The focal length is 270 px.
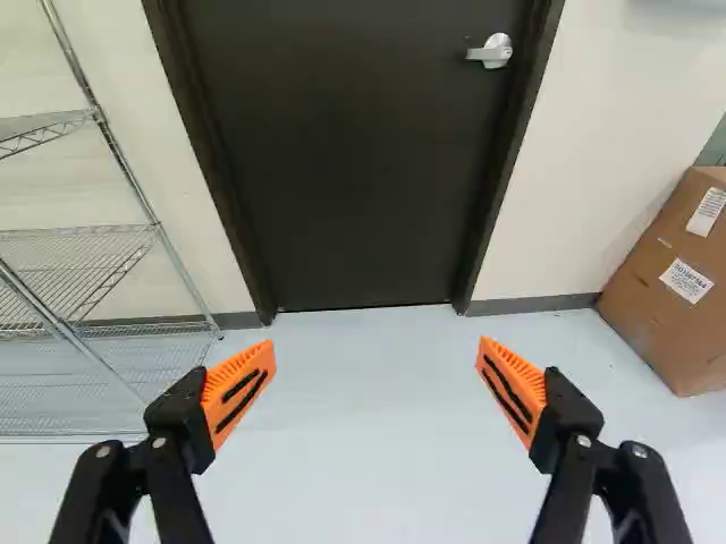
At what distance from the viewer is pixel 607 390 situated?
1.038 metres

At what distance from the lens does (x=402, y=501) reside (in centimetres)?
83.0

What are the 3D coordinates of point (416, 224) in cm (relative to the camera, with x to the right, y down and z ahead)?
(17.5, -22.9, 106.4)

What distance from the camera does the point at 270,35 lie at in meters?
0.676

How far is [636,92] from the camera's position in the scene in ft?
2.493

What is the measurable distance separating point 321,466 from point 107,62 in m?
1.282

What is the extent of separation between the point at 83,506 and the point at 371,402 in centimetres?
106.6

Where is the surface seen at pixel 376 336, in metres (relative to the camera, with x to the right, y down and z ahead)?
(0.017, 0.253, 1.293)

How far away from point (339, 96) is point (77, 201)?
872 mm

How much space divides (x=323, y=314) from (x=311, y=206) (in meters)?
0.598

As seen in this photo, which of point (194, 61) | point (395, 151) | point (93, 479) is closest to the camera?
point (93, 479)

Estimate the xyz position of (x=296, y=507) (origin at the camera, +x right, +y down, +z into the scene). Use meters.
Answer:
(-0.233, 0.690, 0.822)

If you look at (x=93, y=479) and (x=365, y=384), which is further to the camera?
(x=365, y=384)

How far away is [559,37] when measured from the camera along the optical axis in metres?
0.674

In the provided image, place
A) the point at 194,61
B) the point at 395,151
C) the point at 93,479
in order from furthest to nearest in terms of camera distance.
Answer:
the point at 395,151 → the point at 194,61 → the point at 93,479

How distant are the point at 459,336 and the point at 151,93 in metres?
1.366

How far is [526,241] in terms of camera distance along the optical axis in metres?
1.087

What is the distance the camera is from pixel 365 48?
0.712 m

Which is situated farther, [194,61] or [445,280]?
[445,280]

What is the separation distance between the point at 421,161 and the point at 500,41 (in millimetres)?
360

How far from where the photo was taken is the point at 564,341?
48.22 inches

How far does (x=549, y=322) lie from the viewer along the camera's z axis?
1.313m
